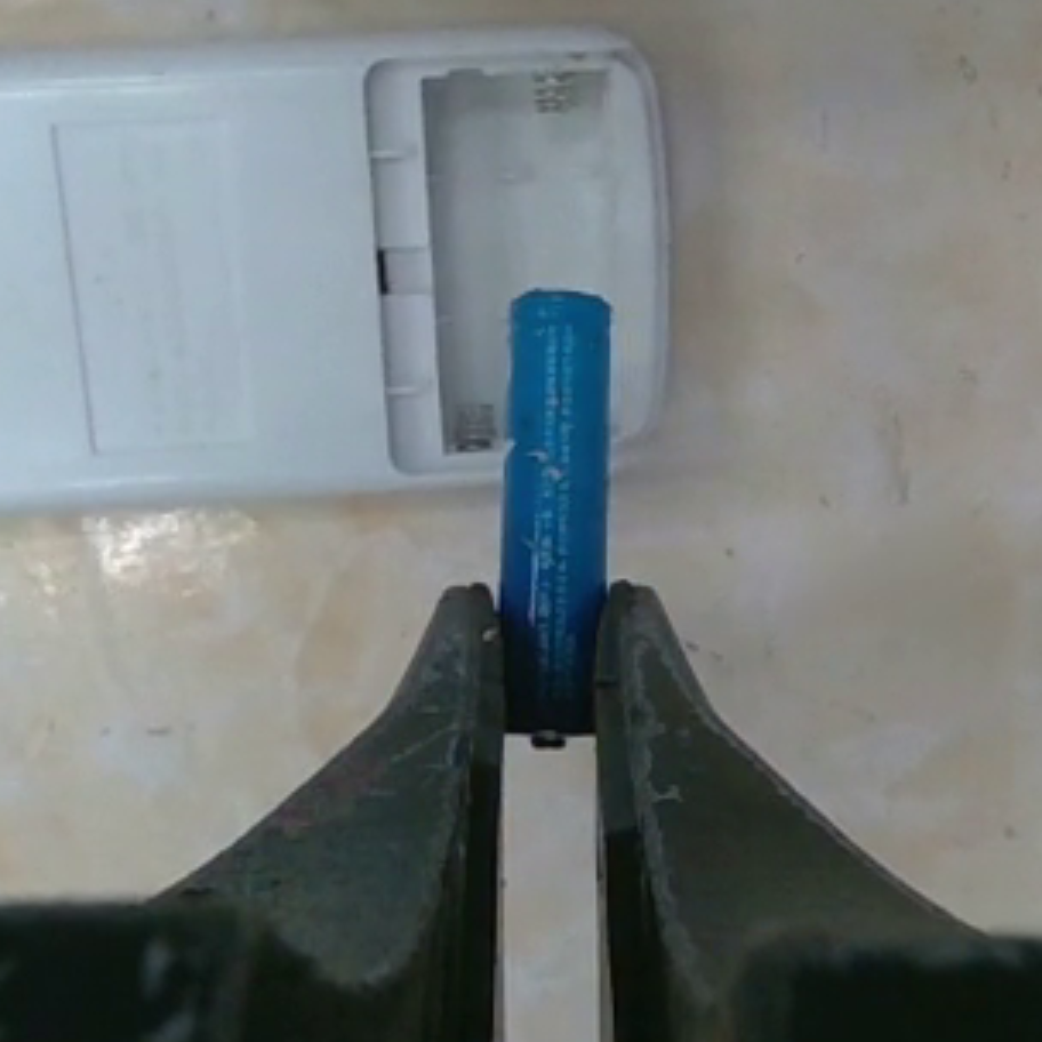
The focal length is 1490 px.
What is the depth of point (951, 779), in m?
0.220
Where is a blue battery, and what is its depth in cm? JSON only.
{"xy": [556, 467], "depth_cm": 14.0}
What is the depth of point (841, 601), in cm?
20.9
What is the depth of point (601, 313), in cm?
14.3
